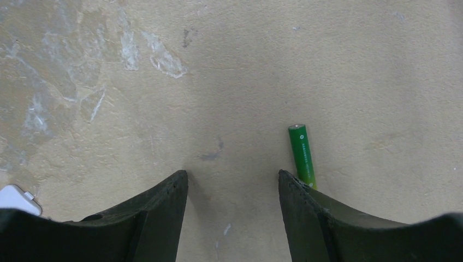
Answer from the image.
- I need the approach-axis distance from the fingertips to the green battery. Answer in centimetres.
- 1.7 centimeters
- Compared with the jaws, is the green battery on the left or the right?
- right
